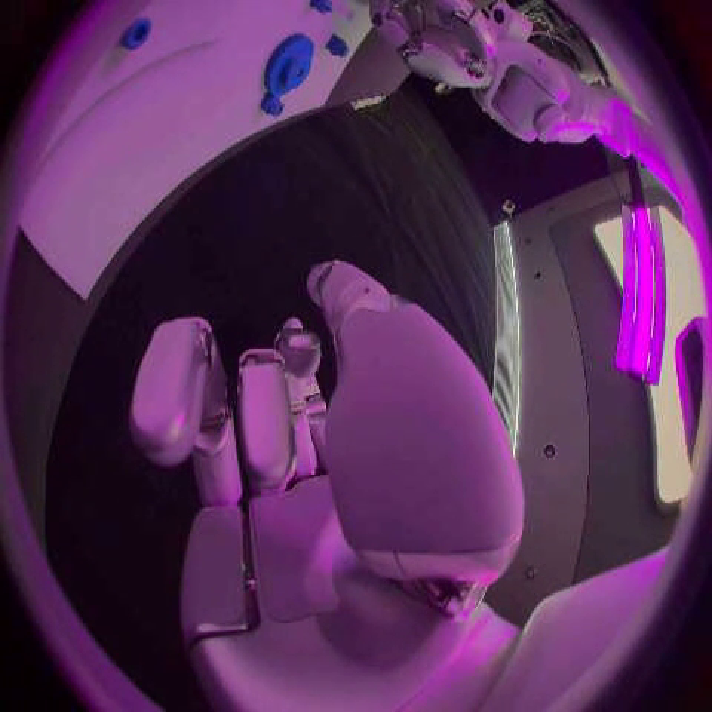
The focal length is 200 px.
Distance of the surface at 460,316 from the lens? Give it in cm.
Around 122.3 cm
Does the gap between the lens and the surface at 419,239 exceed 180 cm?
Nope
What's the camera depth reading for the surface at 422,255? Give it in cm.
Around 100.6 cm
